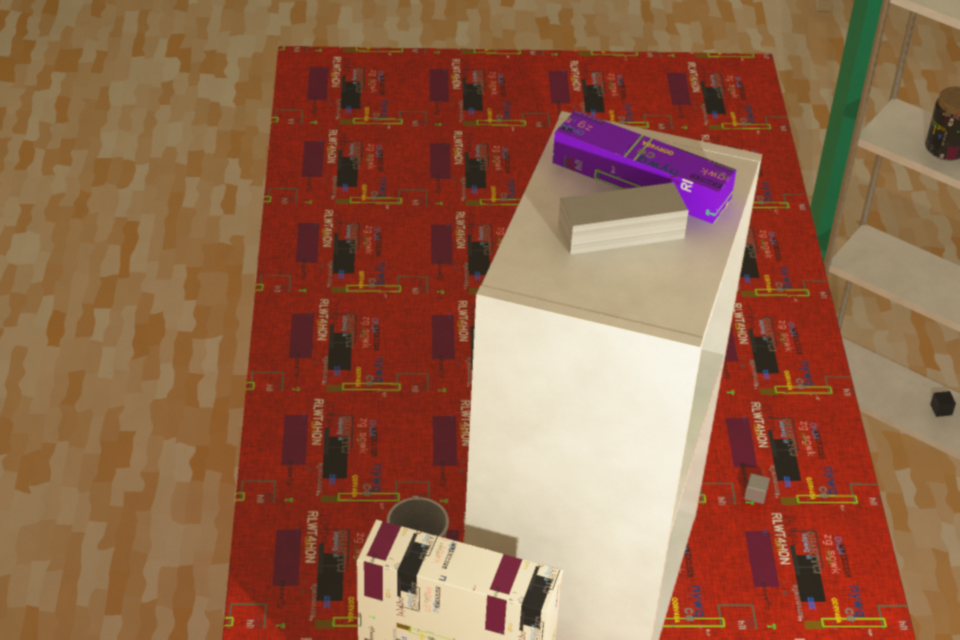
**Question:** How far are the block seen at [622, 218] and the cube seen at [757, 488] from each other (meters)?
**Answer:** 0.64

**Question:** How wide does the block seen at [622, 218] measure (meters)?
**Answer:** 0.05

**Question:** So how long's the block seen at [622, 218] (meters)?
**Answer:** 0.12

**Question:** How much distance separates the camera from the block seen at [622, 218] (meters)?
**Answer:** 1.71

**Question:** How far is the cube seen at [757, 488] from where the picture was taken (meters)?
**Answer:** 2.24

